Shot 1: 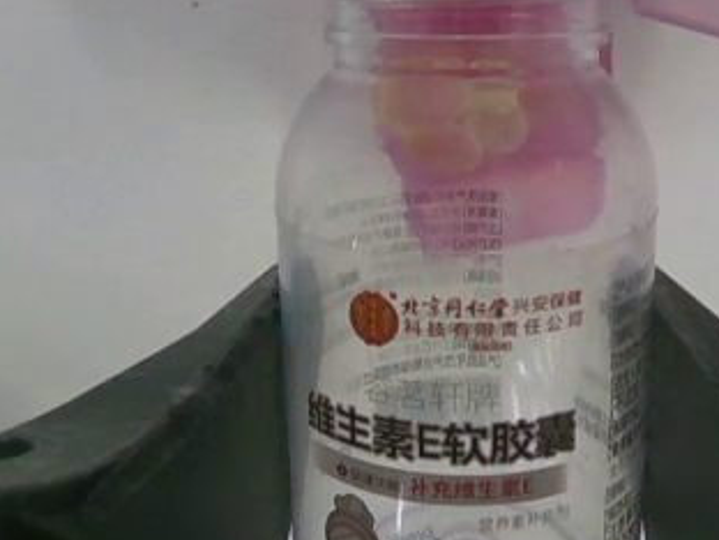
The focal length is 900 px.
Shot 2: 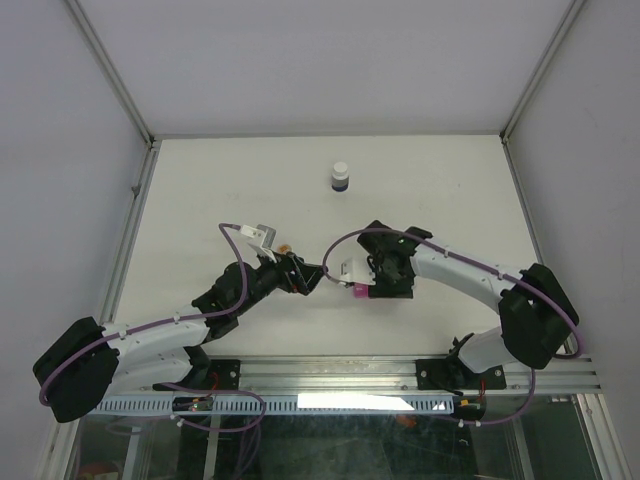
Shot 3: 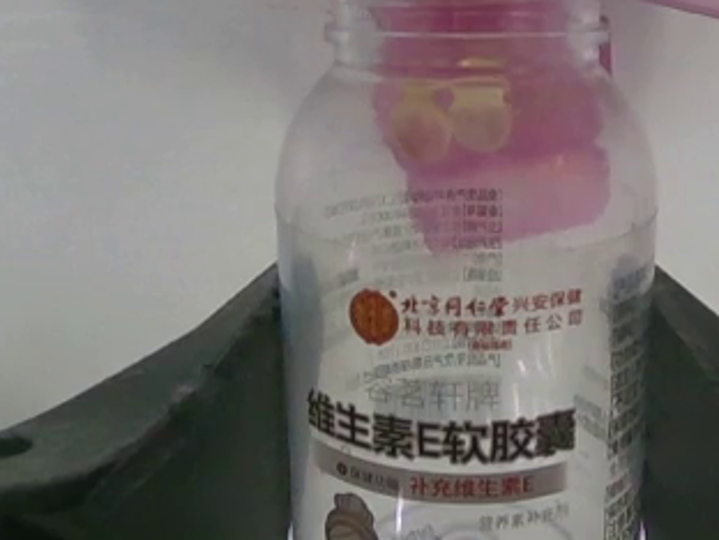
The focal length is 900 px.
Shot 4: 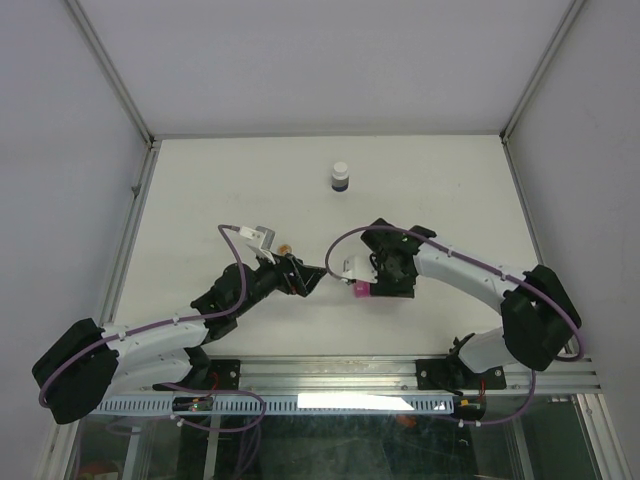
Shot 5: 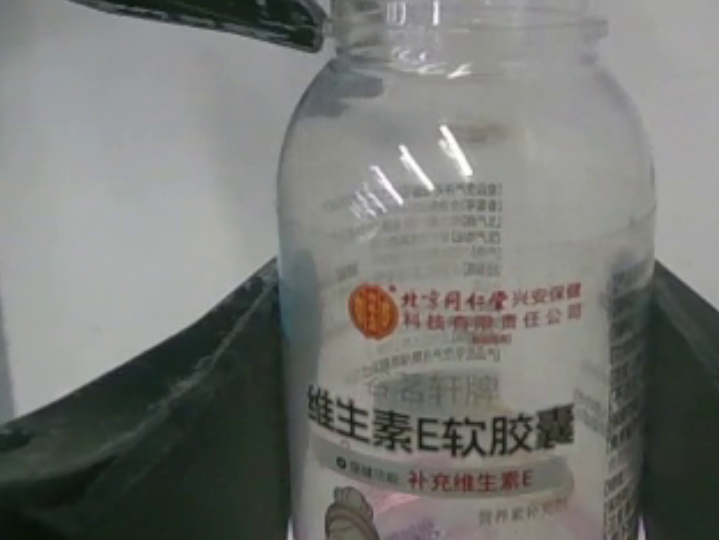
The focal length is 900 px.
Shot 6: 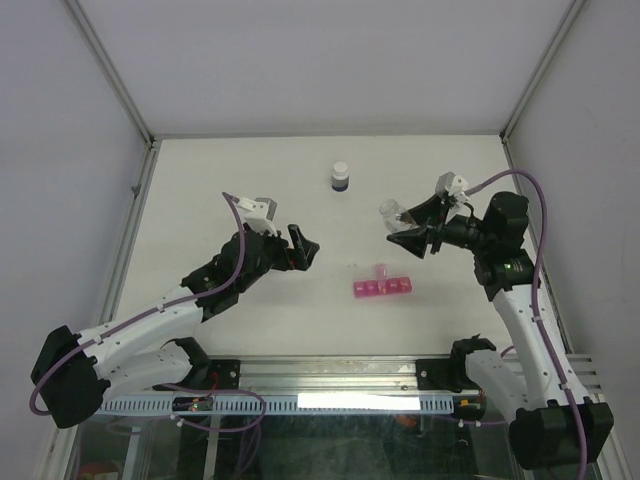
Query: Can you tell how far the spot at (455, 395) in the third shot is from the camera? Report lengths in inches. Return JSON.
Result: {"answer_in": 4.1}
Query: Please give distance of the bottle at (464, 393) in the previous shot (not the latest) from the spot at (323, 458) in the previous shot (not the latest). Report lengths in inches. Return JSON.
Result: {"answer_in": 0.9}
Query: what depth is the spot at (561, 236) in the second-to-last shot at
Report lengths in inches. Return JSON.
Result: {"answer_in": 4.1}
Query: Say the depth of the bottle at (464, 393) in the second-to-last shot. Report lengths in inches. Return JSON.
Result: {"answer_in": 4.2}
